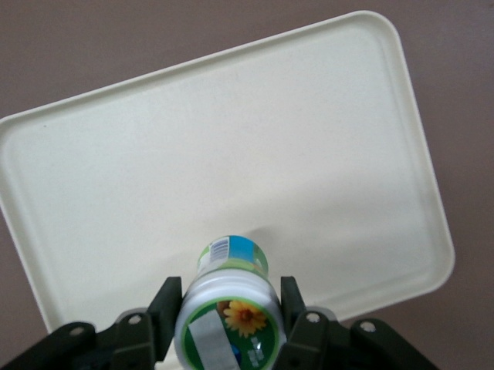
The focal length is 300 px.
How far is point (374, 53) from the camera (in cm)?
27.4
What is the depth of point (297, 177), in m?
0.280
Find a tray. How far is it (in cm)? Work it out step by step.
Pixel: (282, 140)
Edges: (22, 262), (426, 142)
Apparent span = sqrt((426 - 22)**2 + (262 - 142)**2) = 421 px
Actual span ~ 38.9 cm
Distance = focal length * actual span / apparent span = 300 * 38.9 / 421 = 27.7 cm
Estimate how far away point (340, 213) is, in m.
0.283
